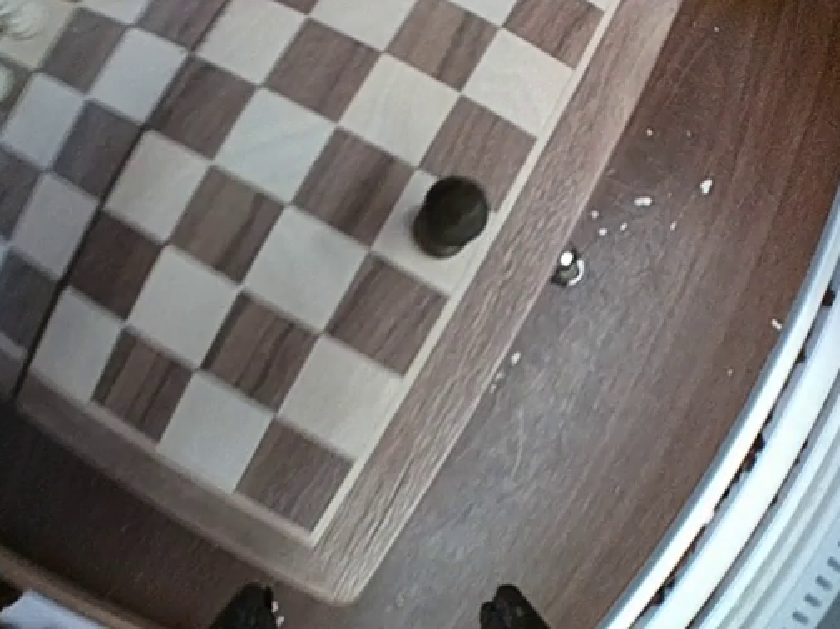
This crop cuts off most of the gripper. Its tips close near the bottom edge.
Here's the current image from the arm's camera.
Aligning the claw with the board at pixel (175, 257) in the gripper's frame takes 7 cm to the left and 3 cm up.
